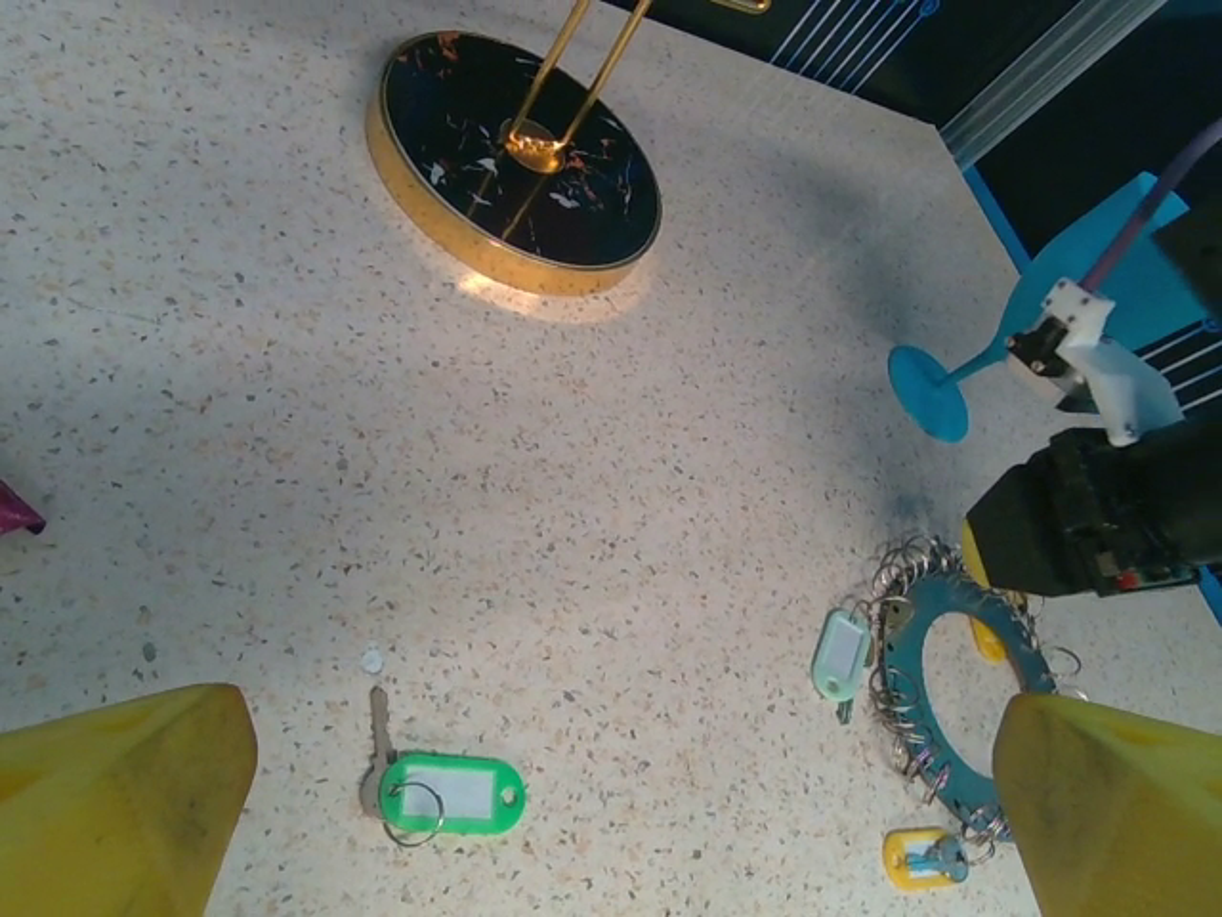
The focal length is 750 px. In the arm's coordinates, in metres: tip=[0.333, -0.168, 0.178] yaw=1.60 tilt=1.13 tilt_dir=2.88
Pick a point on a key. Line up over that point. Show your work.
Key: at (384, 755)
Where the gripper would land: (323, 840)
Offset right in the picture ≈ 0.013 m
Offset up in the picture ≈ 0.025 m
Picture right, in the arm's axes = (cos(yaw), sin(yaw)) = (cos(1.60), sin(1.60)) = (-0.029, 1.000)
Picture up, in the arm's axes = (-sin(yaw), cos(yaw)) = (-1.000, -0.029)
Move = offset right × picture right + offset up × picture up = 0.013 × (-0.029, 1.000) + 0.025 × (-1.000, -0.029) = (-0.025, 0.012) m
Goal = tip + move = (0.333, -0.168) + (-0.025, 0.012) = (0.308, -0.156) m
Distance to move = √((-0.025)² + 0.012²) = 0.028 m
Lined up before moving (within 0.02 m)? 0.028 ≥ 0.02, so no
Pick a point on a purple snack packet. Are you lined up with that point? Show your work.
Purple snack packet: at (14, 511)
Where the gripper would land: (323, 840)
Offset right in the picture ≈ -0.102 m
Offset up in the picture ≈ 0.072 m
Picture right, in the arm's axes = (cos(yaw), sin(yaw)) = (cos(1.60), sin(1.60)) = (-0.029, 1.000)
Picture up, in the arm's axes = (-sin(yaw), cos(yaw)) = (-1.000, -0.029)
Move = offset right × picture right + offset up × picture up = -0.102 × (-0.029, 1.000) + 0.072 × (-1.000, -0.029) = (-0.069, -0.104) m
Goal = tip + move = (0.333, -0.168) + (-0.069, -0.104) = (0.264, -0.272) m
Distance to move = √((-0.069)² + (-0.104)²) = 0.125 m
Lined up (within 0.02 m)? 0.125 ≥ 0.02, so no
